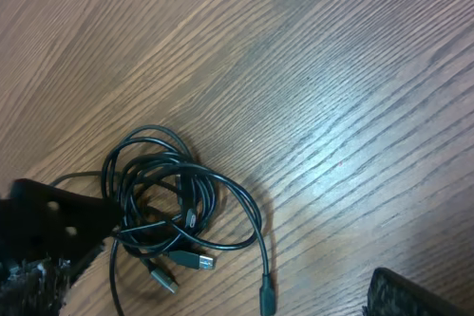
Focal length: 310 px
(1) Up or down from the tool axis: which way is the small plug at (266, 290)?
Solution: down
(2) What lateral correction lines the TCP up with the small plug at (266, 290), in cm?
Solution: 3.5 cm to the right
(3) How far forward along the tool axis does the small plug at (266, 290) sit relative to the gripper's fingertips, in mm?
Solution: 108 mm
